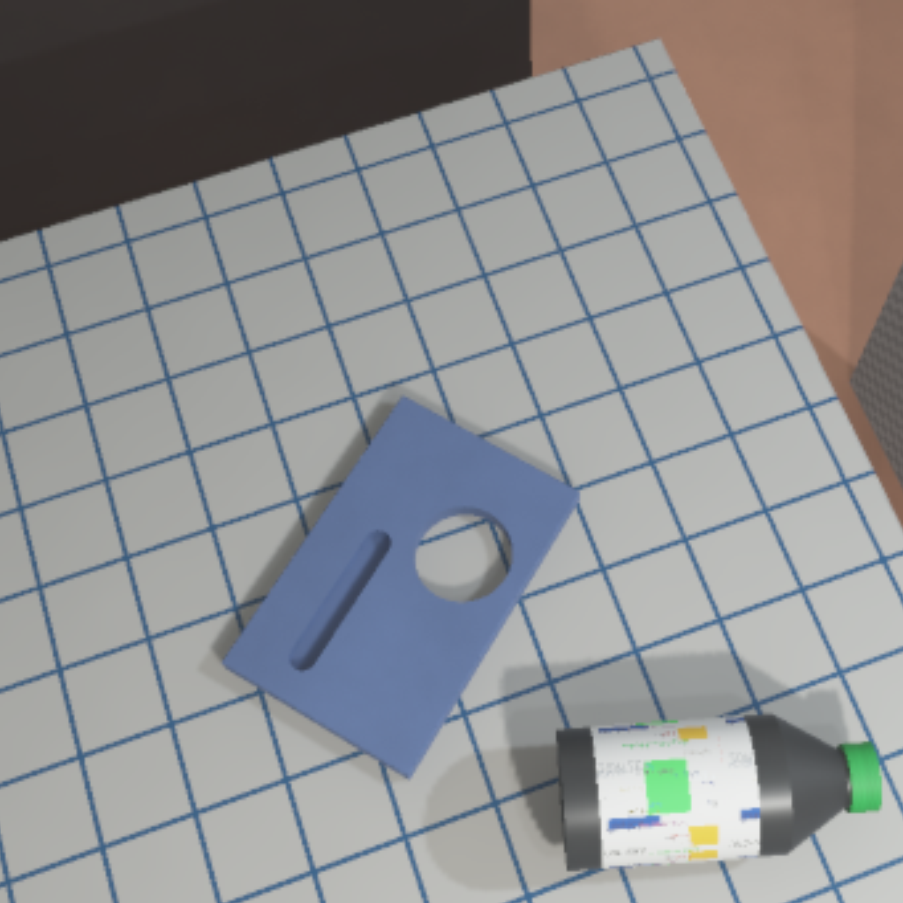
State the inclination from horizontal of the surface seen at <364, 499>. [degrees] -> 0°
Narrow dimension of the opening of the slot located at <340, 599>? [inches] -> 0.5 inches
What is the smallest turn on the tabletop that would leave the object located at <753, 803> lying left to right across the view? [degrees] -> 3°
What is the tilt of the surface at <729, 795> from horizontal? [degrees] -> 16°
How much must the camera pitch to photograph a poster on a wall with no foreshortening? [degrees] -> 68°
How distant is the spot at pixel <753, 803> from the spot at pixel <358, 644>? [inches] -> 7.8 inches
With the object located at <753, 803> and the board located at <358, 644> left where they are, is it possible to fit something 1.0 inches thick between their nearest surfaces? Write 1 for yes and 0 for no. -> 1
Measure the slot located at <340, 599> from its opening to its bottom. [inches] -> 0.3 inches
